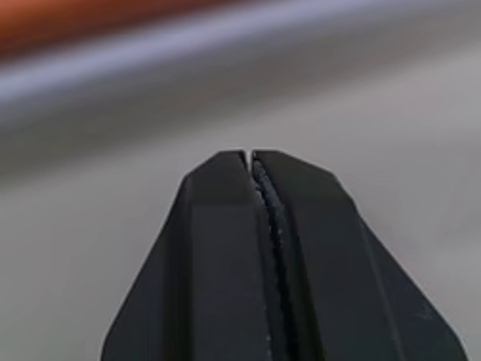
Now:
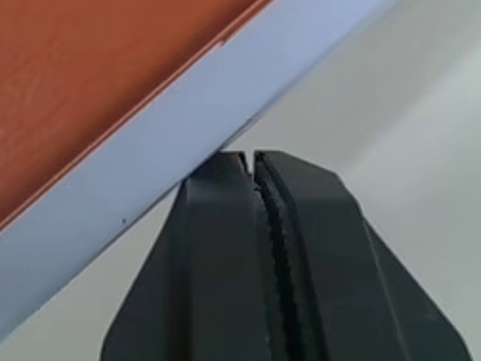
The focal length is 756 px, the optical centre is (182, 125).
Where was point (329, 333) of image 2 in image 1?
on the gripper
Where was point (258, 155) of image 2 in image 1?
on the gripper
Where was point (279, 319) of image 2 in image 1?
on the gripper
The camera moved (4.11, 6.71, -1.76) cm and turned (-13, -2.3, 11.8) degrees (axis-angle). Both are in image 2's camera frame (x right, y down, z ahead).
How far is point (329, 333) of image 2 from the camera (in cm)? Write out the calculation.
Same point in image 1: it moves with the camera, so can't triangulate
Estimated depth ≈ 6.4 cm
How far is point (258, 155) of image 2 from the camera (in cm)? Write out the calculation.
Same point in image 1: it moves with the camera, so can't triangulate
Estimated depth ≈ 9.3 cm
